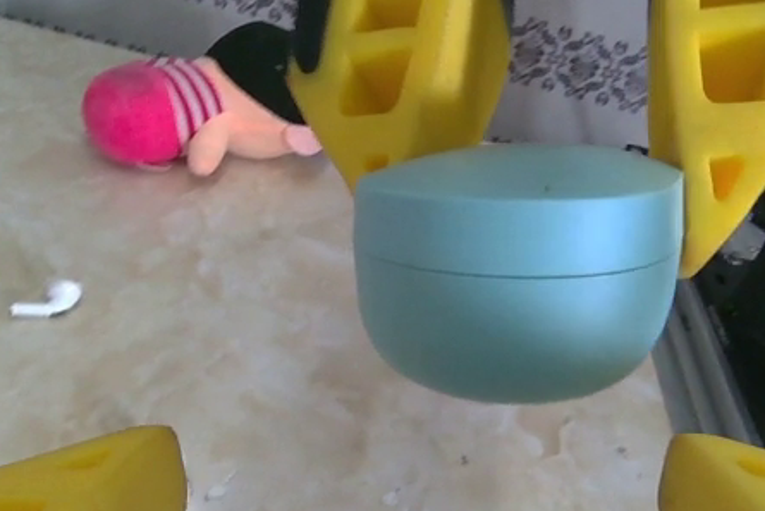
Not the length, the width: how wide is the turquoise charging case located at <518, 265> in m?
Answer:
0.038
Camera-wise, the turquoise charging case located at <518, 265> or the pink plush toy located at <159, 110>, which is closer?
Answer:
turquoise charging case
